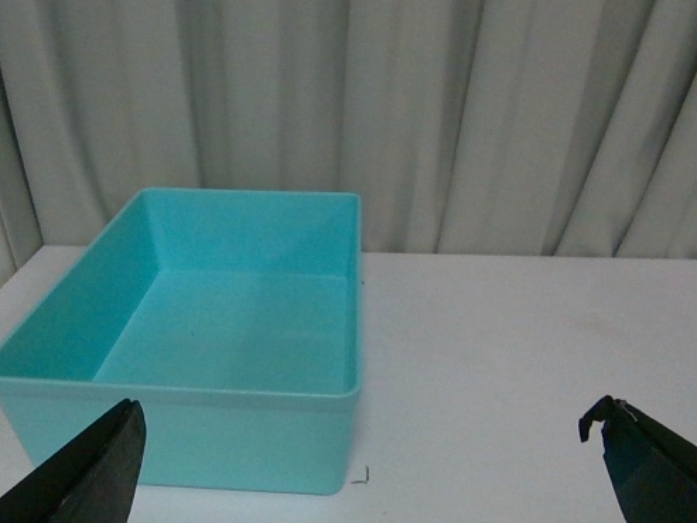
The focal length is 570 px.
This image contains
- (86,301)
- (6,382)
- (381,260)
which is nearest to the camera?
(6,382)

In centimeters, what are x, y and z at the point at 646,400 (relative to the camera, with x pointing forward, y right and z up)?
(49.9, 25.8, -12.1)

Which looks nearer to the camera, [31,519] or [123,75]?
[31,519]

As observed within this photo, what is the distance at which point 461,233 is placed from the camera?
26.24 inches

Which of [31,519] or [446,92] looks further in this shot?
[446,92]

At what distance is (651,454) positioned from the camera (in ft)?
0.291

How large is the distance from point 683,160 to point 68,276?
61.9cm

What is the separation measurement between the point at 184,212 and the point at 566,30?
1.378 ft

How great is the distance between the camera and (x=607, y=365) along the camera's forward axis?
541 millimetres

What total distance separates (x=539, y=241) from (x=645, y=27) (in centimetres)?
23.6

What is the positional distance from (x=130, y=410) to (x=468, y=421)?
40.3 centimetres

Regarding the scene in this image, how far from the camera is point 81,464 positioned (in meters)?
0.076

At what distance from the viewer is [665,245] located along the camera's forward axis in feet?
2.229

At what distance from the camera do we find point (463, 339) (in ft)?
1.859

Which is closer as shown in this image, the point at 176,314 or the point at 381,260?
the point at 176,314

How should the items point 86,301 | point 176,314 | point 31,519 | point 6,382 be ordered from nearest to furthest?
point 31,519
point 6,382
point 86,301
point 176,314

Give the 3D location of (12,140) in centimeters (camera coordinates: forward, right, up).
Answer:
(60.1, -37.1, 13.4)

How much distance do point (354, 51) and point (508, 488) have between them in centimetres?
41.5

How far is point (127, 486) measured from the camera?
9.0cm

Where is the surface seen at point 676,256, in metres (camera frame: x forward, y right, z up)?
(0.697, 0.391, 0.005)

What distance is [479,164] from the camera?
623mm

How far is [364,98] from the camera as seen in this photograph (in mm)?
586

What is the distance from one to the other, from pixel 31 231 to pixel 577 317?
2.063 ft
